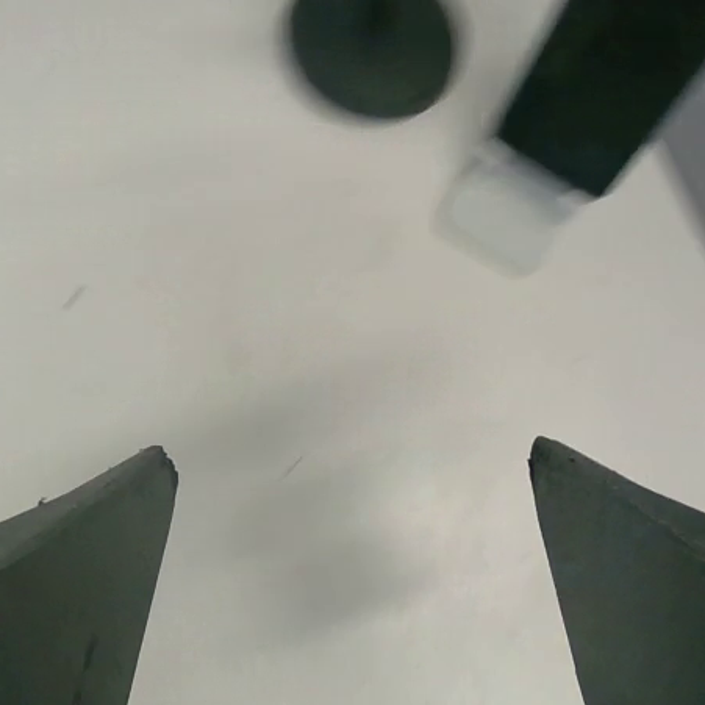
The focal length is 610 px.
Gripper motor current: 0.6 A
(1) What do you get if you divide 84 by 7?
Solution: It's 12.
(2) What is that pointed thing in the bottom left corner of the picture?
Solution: It is one of the gripper's fingers.
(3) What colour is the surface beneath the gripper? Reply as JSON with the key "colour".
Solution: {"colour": "off-white"}
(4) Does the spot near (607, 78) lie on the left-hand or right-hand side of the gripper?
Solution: Right.
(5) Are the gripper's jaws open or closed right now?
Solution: The gripper's jaws are open, with a wide gap between them.
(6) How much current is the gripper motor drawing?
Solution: 0.6 A
